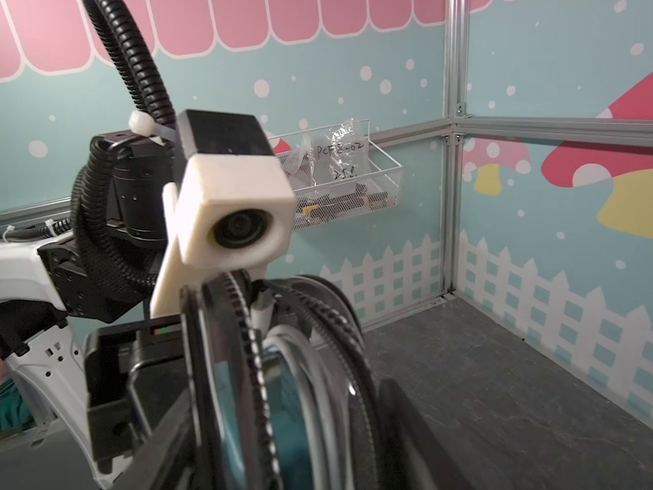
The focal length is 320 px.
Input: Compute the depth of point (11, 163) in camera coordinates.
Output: 47.9cm.
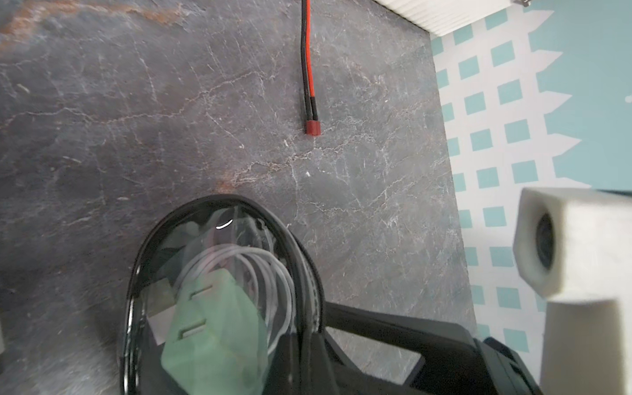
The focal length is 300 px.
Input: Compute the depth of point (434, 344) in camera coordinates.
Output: 13.6cm.
